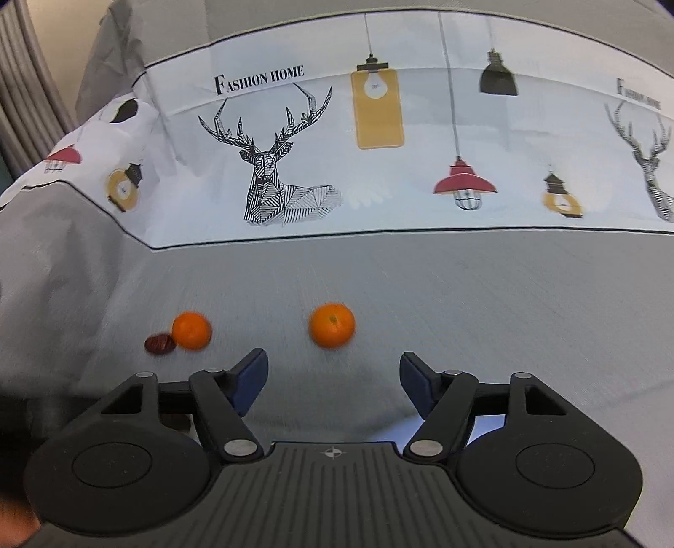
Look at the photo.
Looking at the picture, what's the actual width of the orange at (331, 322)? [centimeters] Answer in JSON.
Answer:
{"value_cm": 3.9}
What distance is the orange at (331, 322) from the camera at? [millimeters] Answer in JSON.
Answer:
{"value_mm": 254}
